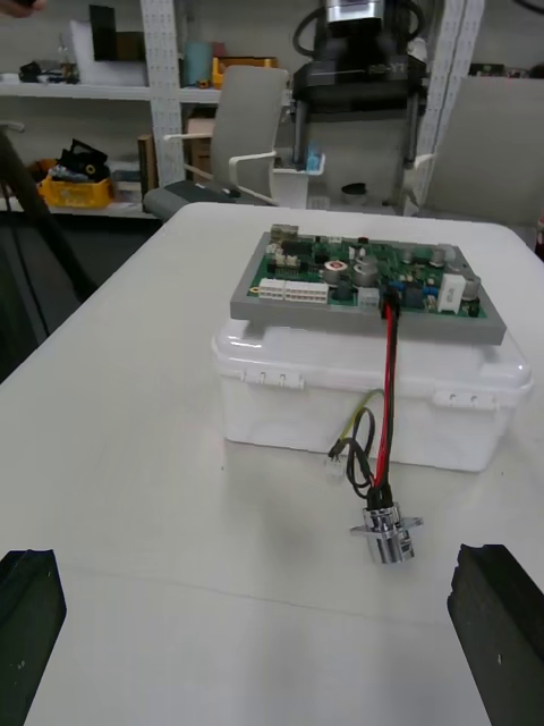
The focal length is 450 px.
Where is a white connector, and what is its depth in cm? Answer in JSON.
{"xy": [291, 290], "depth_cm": 33.4}
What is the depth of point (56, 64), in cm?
246.0
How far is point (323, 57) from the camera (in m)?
0.400
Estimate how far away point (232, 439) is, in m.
0.417
